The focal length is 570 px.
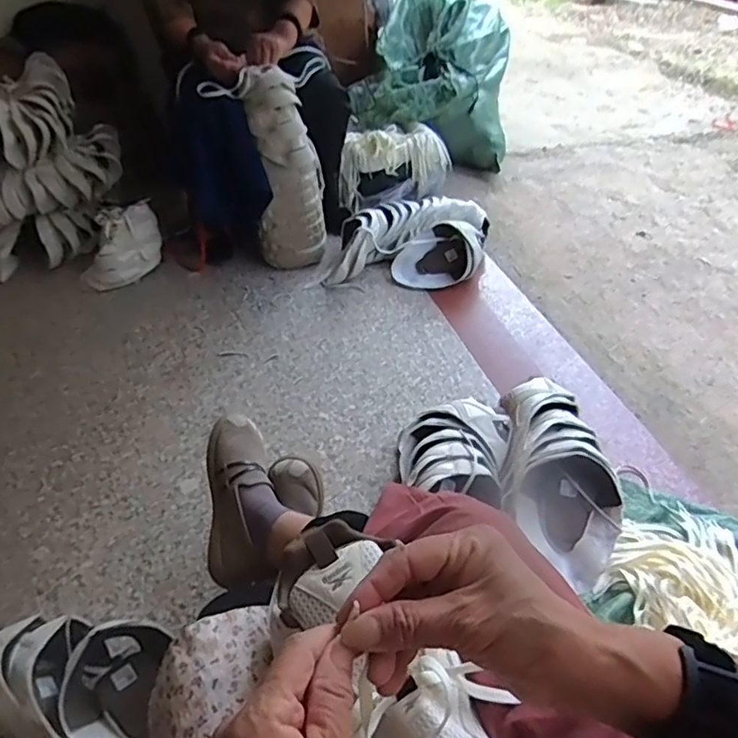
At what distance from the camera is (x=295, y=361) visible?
1287mm

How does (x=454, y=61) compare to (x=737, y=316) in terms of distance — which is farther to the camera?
(x=454, y=61)

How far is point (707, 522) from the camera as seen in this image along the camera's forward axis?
94.3cm

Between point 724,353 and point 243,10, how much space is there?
4.991 ft

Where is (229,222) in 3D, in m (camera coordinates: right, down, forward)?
(-0.365, -0.383, 1.505)

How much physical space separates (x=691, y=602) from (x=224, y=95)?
1365 millimetres

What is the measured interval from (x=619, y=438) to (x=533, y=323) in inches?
14.13

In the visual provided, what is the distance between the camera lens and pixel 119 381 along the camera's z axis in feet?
4.146

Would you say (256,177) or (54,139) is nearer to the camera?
(256,177)

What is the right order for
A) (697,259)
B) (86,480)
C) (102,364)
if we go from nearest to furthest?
(86,480) → (102,364) → (697,259)

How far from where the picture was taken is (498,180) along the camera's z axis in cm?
200.7

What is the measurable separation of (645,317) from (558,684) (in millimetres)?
1354

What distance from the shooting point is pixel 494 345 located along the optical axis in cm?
136.7

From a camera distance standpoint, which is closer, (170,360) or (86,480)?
(86,480)

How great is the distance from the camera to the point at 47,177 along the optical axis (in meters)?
1.557

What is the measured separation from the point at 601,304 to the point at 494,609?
1.334m

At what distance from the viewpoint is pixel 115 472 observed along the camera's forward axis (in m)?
1.083

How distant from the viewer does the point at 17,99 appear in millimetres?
1479

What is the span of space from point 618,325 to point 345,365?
2.252 ft

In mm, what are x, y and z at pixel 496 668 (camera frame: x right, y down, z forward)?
(64, 150, 288)

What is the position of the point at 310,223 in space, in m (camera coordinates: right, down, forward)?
(-0.150, -0.377, 1.486)

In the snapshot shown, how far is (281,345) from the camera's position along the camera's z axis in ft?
4.362

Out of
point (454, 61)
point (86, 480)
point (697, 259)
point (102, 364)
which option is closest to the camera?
point (86, 480)
